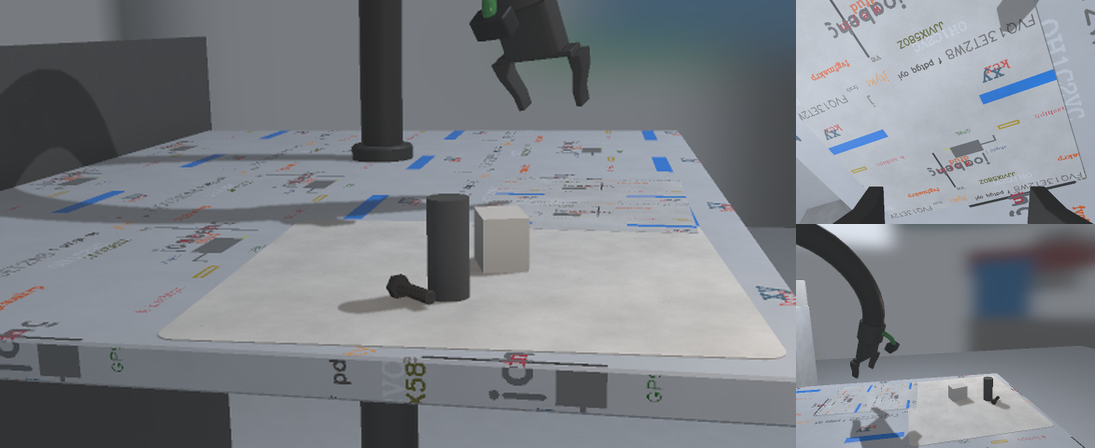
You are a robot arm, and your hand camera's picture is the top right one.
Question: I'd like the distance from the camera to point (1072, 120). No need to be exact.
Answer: roughly 9 inches

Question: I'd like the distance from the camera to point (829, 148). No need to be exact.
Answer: roughly 10 inches

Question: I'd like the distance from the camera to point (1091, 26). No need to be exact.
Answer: roughly 7 inches

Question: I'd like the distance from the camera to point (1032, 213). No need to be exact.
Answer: roughly 5 inches

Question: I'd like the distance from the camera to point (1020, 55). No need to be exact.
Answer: roughly 7 inches

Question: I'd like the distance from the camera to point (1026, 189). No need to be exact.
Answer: roughly 11 inches

